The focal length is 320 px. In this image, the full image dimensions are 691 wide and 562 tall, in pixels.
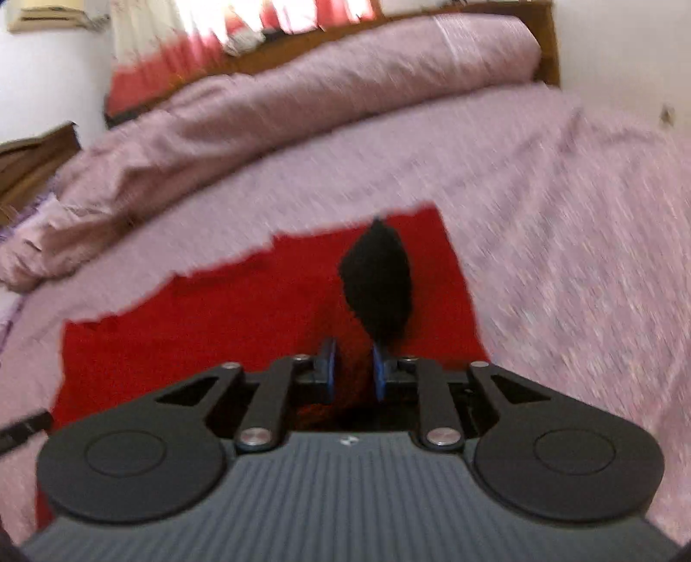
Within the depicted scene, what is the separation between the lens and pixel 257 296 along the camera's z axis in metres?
0.28

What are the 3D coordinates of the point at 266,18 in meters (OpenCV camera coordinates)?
(-0.670, -1.973, 1.930)

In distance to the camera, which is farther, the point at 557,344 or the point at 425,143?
the point at 425,143

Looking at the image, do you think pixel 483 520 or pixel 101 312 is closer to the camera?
pixel 483 520

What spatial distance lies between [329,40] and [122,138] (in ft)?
5.36

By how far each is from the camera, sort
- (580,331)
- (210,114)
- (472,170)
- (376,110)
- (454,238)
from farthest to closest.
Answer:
(376,110)
(210,114)
(472,170)
(454,238)
(580,331)

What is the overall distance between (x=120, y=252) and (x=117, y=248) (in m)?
0.04

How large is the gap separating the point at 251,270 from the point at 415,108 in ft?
1.61

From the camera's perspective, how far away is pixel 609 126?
0.34 m

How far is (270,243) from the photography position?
328 mm

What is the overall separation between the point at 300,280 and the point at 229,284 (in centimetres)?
8.9

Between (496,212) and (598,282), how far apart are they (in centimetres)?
11.8

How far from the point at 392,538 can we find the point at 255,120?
639 mm

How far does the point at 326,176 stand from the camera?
455 mm

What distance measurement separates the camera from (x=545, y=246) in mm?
226

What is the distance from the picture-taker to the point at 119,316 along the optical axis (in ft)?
1.04

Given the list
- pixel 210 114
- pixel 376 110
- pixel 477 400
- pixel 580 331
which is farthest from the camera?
pixel 376 110

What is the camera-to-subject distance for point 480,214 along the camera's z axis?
279 millimetres

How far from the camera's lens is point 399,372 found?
0.10 m

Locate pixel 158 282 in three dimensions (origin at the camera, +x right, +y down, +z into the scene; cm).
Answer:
(-25.6, 2.0, 37.6)

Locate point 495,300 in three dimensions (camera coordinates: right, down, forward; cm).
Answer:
(10.1, 2.3, 20.9)

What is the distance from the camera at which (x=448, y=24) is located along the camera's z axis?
0.63 meters

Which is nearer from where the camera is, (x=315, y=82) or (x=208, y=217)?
(x=208, y=217)
